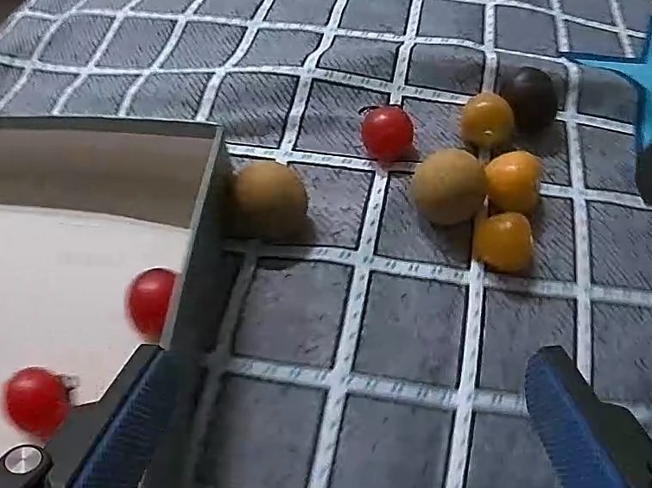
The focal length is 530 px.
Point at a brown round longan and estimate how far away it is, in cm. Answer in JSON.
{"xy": [269, 200], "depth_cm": 17.3}
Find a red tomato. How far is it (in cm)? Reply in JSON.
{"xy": [389, 131], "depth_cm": 19.7}
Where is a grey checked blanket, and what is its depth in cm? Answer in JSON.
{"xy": [432, 448], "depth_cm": 14.4}
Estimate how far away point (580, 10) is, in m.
0.267
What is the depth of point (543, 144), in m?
0.211
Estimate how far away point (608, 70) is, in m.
0.227
